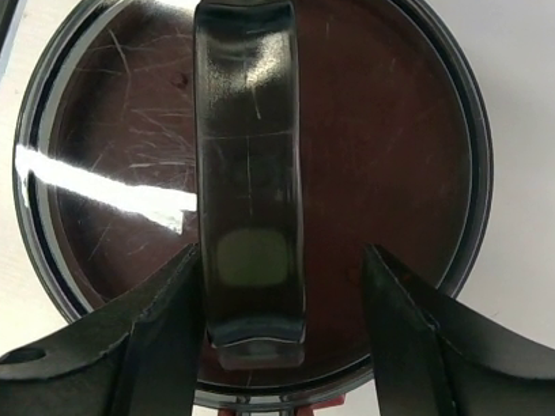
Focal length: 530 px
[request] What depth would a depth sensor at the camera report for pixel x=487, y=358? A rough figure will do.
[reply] Somewhere near 0.07 m.
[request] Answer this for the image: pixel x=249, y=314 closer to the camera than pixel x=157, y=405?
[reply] no
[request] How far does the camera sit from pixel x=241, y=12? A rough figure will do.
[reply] I'd estimate 0.11 m.
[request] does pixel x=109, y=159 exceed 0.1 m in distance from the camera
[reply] yes
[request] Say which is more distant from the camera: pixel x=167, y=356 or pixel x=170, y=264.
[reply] I think pixel x=170, y=264.
